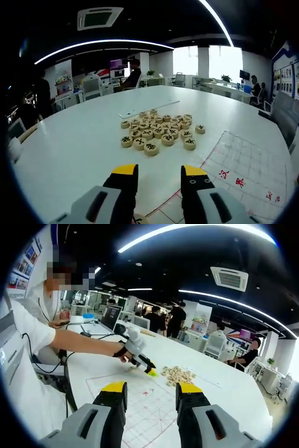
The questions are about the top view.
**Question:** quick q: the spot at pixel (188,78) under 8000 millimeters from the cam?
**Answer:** yes

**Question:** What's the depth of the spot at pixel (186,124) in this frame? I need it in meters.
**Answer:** Roughly 0.246 meters from the viewpoint.

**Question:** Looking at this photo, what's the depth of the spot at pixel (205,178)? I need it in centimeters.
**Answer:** Depth: 6.6 centimeters.

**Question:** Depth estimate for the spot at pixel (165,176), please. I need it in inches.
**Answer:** Roughly 5.2 inches from the viewpoint.

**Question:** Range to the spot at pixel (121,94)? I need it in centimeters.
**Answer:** 72.6 centimeters.

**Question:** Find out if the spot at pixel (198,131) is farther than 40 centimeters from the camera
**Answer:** no

